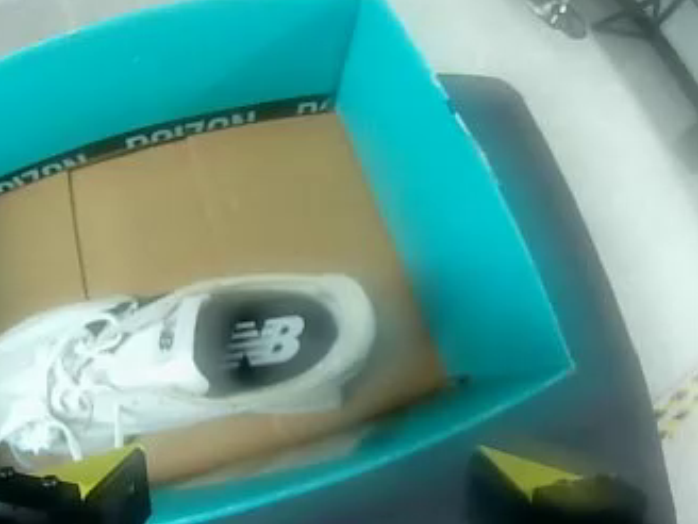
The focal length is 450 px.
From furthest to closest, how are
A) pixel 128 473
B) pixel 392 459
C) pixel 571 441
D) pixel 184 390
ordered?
1. pixel 571 441
2. pixel 184 390
3. pixel 392 459
4. pixel 128 473

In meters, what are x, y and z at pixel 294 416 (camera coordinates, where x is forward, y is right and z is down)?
(0.314, -0.039, 0.113)

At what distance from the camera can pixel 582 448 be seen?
359 millimetres

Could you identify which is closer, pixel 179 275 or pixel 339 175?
pixel 179 275

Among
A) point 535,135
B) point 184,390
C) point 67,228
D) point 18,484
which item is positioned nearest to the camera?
point 18,484

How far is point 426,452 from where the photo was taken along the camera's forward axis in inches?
13.01

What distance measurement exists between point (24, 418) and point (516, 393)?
291 millimetres

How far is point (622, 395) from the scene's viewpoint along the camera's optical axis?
386mm

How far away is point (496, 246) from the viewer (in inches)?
9.68

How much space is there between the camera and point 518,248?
229 mm

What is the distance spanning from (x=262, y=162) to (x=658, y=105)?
2385 millimetres

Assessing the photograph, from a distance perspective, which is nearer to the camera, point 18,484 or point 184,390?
point 18,484

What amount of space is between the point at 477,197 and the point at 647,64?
2.626m

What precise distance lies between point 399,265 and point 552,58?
1.873 metres

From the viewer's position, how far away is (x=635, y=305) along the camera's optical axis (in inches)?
54.85

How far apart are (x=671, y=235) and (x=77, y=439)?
205.8cm

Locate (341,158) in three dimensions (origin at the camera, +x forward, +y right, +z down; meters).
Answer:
(0.393, -0.006, -0.092)

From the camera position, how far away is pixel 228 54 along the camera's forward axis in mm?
300

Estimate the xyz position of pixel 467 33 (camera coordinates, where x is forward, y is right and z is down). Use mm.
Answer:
(1662, 503, -955)

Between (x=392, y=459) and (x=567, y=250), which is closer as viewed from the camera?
(x=392, y=459)

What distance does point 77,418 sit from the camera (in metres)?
0.216

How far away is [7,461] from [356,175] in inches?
15.04

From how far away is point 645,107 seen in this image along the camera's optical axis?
1812mm
